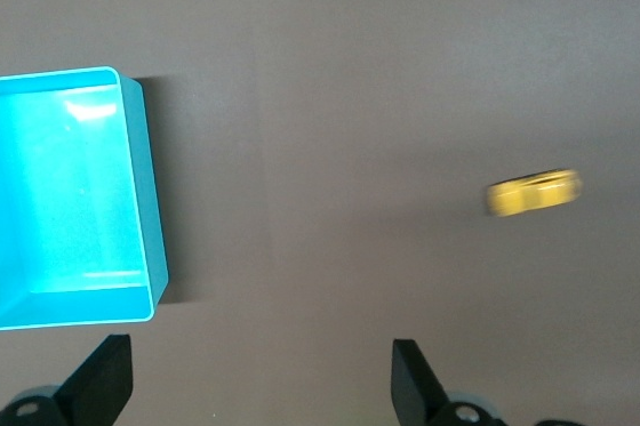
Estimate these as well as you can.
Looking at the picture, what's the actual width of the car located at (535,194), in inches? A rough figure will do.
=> around 2 in
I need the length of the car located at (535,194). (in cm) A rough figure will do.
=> around 13 cm
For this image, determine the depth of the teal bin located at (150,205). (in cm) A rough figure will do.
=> around 61 cm
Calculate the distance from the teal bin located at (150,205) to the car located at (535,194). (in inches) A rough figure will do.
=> around 21 in
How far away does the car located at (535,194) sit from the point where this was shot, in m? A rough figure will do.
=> around 0.60 m
